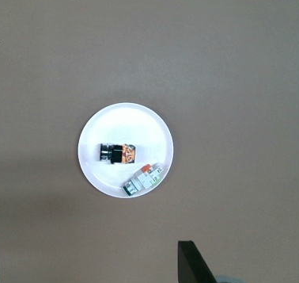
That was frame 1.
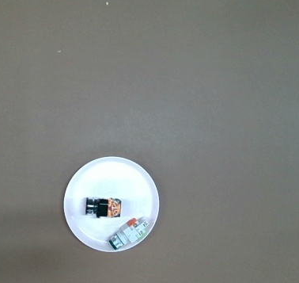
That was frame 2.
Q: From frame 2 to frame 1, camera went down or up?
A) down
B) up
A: A
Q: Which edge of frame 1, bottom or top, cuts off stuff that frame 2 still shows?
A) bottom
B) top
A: B
